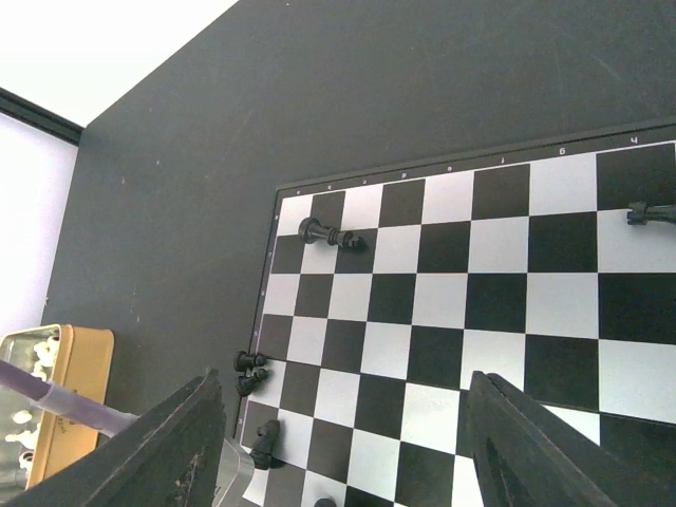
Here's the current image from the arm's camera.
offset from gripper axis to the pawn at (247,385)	6.8 cm left, 14.3 cm down
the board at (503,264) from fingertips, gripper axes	8.7 cm right, 3.1 cm down, 12.9 cm forward
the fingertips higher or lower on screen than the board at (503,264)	lower
